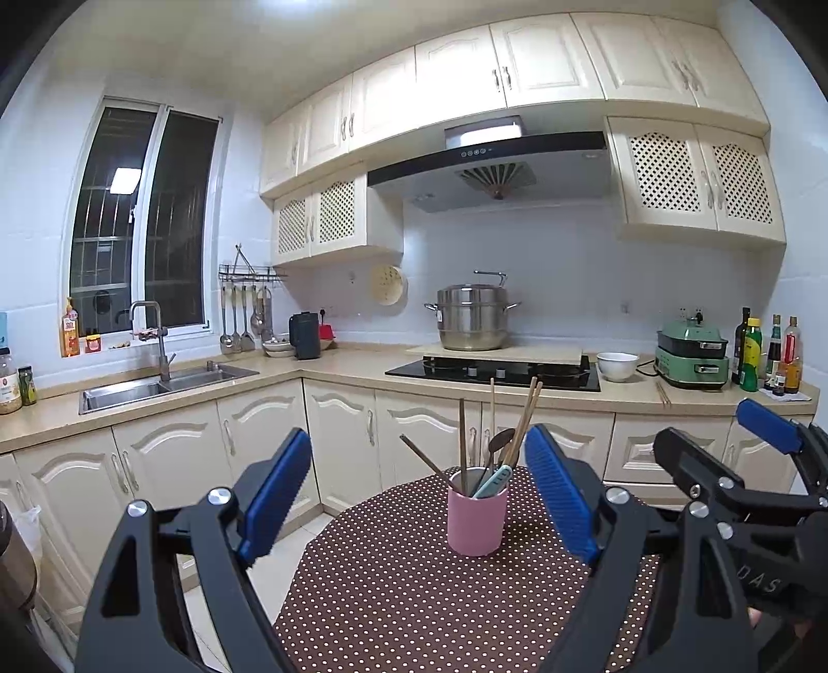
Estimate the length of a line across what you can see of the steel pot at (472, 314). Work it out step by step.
Actual size ≈ 29.3 cm
Opposite edges: (439, 334), (507, 298)
Size in the image = √((507 − 439)² + (334 − 298)²) = 77 px
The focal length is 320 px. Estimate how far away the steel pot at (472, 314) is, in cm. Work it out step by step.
Depth = focal length × actual size / size in the image = 320 × 29.3 / 77 = 121.8 cm
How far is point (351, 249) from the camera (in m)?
1.497
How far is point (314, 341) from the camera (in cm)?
156.1
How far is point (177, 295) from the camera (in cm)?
134.1
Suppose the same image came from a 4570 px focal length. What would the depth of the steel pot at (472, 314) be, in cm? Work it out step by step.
Depth = focal length × actual size / size in the image = 4570 × 29.3 / 77 = 1739.0 cm
